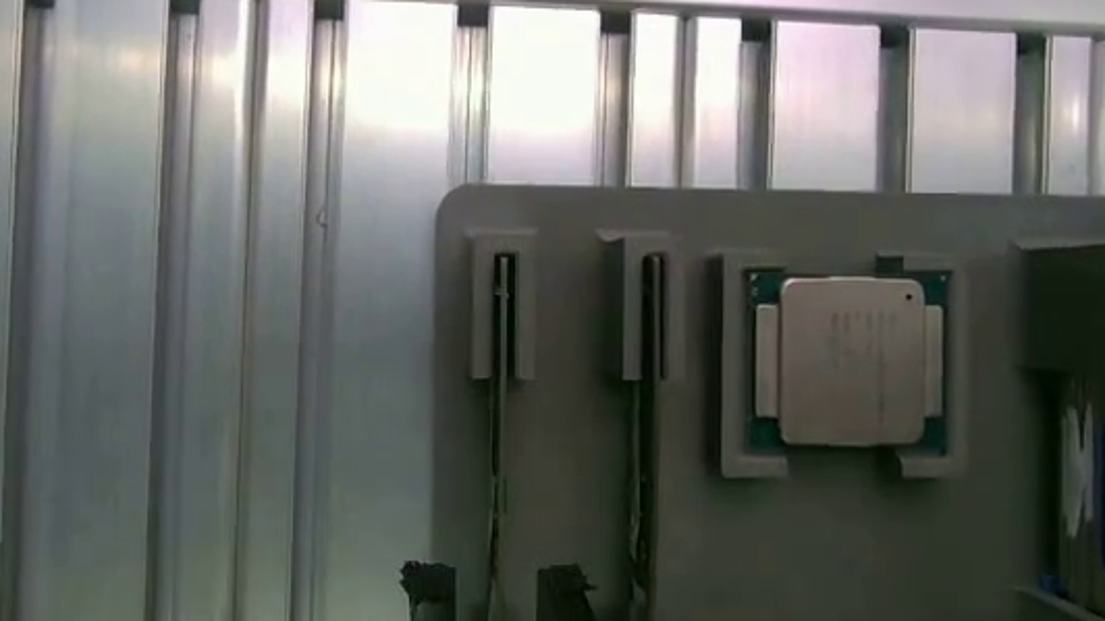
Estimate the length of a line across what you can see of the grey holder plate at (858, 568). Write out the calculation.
Physical size ≈ 16.9 cm
Opposite edges: (437, 454), (1053, 483)
Apparent size = √((1053 − 437)² + (483 − 454)²) = 617 px
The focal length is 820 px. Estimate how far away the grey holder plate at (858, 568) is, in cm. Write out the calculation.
Depth = focal length × physical size ÷ apparent size = 820 × 16.9 ÷ 617 = 22.5 cm
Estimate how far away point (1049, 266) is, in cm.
21.3
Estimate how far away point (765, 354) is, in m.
0.207
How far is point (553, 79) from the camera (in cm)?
22.6
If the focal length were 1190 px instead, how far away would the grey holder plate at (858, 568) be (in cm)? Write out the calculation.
Depth = focal length × physical size ÷ apparent size = 1190 × 16.9 ÷ 617 = 32.6 cm
